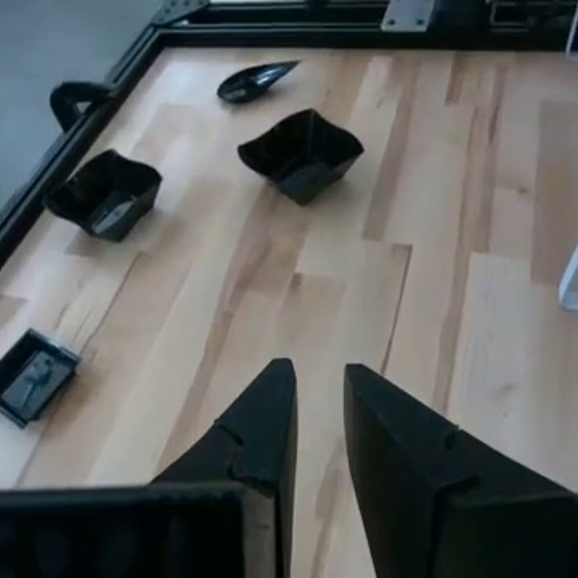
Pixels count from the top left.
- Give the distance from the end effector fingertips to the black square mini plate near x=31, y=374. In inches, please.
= 14.0
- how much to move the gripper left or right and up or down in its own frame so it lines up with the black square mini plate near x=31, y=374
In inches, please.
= 7.9 left, 5.5 down
